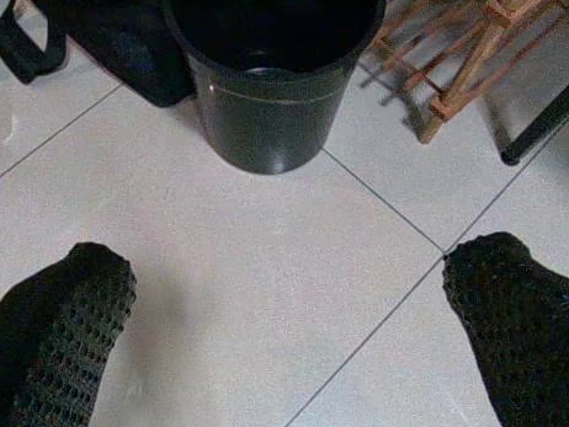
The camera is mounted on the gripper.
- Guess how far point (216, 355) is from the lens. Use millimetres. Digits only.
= 661
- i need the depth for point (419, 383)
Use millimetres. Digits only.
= 661
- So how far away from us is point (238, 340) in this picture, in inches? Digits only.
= 26.4
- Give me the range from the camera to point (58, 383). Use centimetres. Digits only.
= 7.0
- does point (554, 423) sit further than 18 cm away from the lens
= No.
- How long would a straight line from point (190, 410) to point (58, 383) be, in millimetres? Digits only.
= 617
